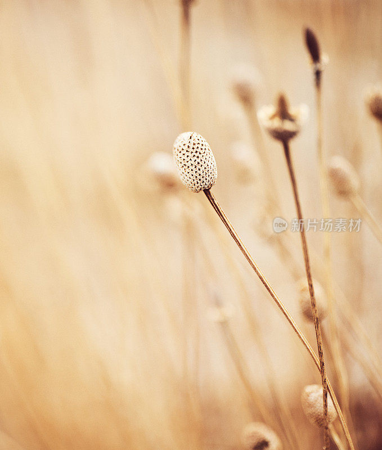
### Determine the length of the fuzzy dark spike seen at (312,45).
1 centimetre

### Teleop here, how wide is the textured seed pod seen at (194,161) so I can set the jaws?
1 centimetre

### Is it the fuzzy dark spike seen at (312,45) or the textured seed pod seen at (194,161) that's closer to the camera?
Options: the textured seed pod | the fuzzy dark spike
the textured seed pod

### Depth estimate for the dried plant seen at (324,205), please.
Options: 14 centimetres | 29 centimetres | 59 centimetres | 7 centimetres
14 centimetres

